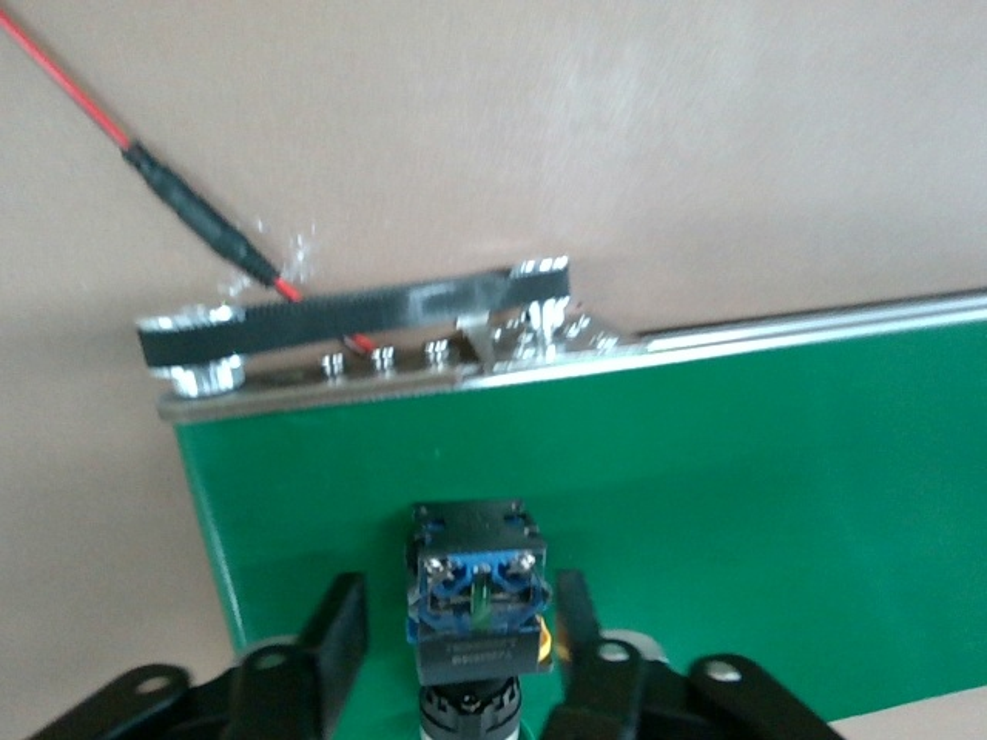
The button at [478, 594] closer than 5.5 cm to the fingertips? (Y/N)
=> Y
